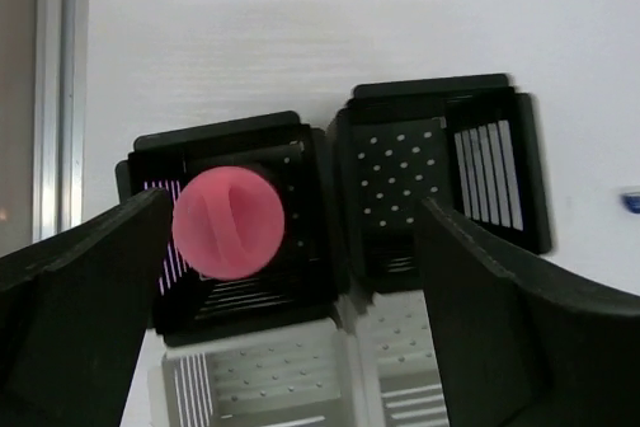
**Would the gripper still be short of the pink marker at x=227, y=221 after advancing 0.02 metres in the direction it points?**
Nope

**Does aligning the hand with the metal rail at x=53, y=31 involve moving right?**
Nope

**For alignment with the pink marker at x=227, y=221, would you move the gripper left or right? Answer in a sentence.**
Horizontally, the pink marker at x=227, y=221 is offset from the gripper to the left.

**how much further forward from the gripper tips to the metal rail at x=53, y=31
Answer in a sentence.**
The forward distance from the fingertips along the gripper's axis to the metal rail at x=53, y=31 is 18.7 centimetres.

